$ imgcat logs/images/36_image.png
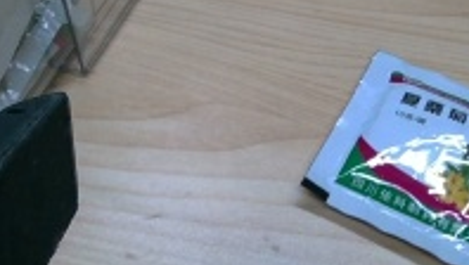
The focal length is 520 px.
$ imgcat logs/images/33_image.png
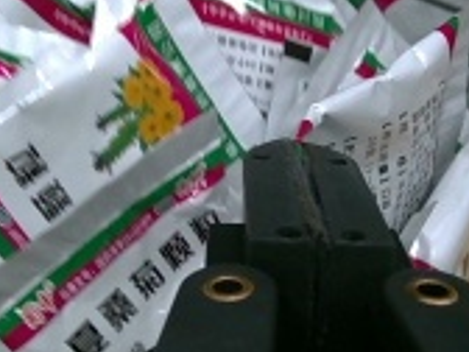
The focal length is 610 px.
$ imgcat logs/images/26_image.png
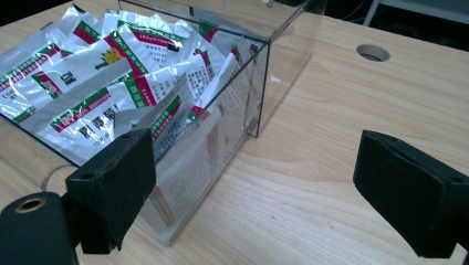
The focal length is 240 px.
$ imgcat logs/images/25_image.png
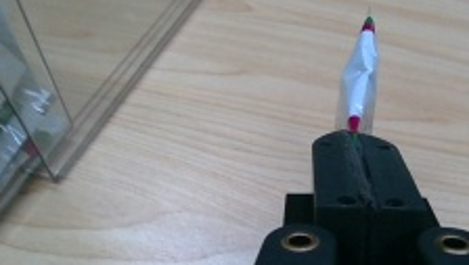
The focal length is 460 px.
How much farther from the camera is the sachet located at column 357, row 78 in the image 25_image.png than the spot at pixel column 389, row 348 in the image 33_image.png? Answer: 8.2cm.
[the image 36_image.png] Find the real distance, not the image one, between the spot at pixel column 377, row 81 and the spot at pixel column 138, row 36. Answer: 10.8cm.
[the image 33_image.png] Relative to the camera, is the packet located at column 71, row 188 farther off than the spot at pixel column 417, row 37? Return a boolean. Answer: False
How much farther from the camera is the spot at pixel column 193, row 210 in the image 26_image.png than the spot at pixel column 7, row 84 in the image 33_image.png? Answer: 5.9cm.
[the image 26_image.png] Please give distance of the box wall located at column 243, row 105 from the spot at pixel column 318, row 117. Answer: 12.0cm.
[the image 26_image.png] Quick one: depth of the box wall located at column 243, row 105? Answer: 19.7cm.
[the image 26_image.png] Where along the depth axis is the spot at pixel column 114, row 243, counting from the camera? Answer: 6.5cm.
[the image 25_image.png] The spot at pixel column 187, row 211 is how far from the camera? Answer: 19.9cm.
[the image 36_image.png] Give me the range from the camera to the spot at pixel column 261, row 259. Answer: 17.1cm.
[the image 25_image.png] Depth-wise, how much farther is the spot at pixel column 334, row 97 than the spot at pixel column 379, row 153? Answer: 13.9cm.
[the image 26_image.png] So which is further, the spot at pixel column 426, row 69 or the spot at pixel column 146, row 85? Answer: The spot at pixel column 426, row 69.
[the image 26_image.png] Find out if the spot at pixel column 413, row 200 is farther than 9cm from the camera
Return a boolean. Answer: False
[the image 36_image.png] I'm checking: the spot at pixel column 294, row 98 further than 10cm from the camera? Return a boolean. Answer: True
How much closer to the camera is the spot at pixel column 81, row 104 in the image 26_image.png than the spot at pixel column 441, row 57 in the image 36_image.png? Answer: 8.2cm.
